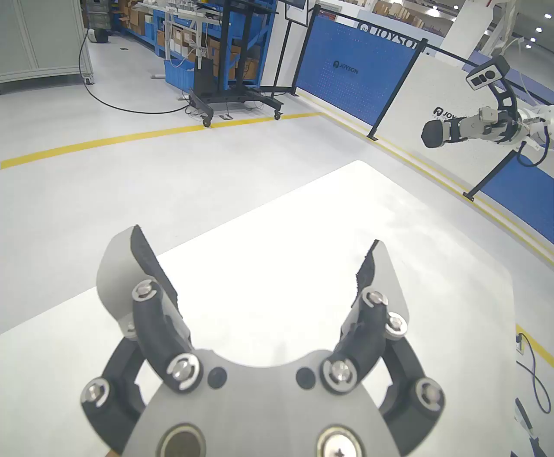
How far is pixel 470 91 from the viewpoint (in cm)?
195.1

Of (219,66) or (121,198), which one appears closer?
(121,198)

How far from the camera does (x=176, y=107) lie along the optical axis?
2.087 m

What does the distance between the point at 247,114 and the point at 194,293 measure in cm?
254.2

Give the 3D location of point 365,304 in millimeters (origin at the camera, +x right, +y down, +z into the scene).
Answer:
(39, 28, 80)

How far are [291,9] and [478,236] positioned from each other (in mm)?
3037

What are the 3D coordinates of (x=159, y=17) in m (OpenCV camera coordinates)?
(-1.446, -2.948, 2.583)

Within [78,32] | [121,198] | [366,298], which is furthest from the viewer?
[78,32]

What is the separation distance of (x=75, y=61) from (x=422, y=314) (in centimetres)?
326.9

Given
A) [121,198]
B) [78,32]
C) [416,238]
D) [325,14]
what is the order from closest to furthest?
[416,238] → [121,198] → [78,32] → [325,14]

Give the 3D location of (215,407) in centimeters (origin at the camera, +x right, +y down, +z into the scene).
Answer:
(-1.3, 4.5, 5.1)

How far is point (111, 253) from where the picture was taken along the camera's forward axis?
0.083 metres

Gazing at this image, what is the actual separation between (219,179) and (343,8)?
11.213 feet

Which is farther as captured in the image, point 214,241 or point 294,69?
point 294,69

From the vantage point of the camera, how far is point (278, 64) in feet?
9.148

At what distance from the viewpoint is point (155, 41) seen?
304.3cm

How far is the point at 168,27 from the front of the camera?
2.299m

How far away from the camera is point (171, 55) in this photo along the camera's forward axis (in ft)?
8.781

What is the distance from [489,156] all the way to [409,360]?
128.66 inches

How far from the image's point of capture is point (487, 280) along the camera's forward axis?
0.502 meters

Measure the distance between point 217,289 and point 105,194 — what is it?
4.039 ft

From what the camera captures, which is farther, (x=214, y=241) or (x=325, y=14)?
(x=325, y=14)

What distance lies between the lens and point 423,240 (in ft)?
1.734
